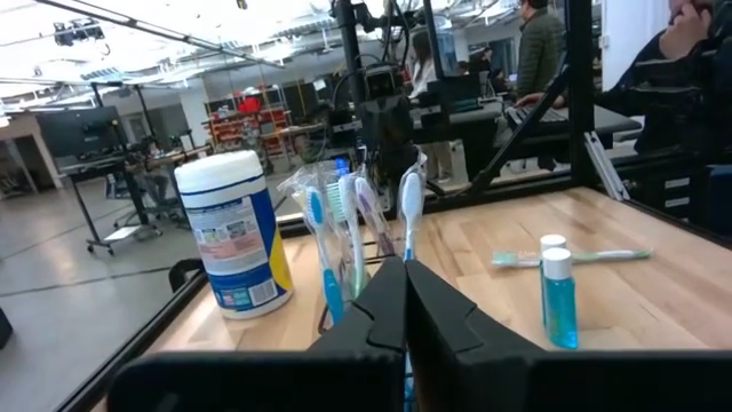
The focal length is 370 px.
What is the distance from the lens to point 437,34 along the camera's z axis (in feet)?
3.905

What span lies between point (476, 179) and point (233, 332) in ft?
1.700

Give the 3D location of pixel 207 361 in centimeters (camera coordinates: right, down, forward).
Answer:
(-1.5, 1.4, 3.5)

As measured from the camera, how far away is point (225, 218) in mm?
450

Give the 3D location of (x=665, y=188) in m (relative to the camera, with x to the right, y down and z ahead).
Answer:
(0.577, -0.042, 0.715)

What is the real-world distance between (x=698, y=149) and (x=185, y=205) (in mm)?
900

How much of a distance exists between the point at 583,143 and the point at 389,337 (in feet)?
2.549

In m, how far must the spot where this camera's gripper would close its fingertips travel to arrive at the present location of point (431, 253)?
0.477

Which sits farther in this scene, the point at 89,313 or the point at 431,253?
the point at 89,313

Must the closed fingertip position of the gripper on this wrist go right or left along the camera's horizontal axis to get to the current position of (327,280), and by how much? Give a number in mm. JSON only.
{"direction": "left", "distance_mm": 41}

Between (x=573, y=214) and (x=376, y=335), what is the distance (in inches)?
25.39

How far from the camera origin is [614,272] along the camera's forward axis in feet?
1.425

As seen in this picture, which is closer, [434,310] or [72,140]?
[434,310]

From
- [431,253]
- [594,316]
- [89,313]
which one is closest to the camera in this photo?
[594,316]

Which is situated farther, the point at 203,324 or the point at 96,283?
the point at 96,283

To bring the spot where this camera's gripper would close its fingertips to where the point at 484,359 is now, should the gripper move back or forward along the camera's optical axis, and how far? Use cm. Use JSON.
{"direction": "back", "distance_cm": 5.5}

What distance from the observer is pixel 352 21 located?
1.056 m

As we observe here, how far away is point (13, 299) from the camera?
2.659m

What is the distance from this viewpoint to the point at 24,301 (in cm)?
259.6

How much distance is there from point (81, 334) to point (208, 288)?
6.583 ft

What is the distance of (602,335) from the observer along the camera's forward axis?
34.7 centimetres

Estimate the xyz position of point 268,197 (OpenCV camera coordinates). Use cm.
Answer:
(-13.4, -1.6, 49.1)

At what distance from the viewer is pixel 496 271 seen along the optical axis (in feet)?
1.605

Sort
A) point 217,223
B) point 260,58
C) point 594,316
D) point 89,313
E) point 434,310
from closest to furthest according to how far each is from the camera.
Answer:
point 434,310 → point 594,316 → point 217,223 → point 89,313 → point 260,58

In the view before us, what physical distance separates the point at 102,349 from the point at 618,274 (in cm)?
224.5

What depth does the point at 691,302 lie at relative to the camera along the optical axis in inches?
14.40

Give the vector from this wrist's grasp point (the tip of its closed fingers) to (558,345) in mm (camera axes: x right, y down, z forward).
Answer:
(166, 107, 231)
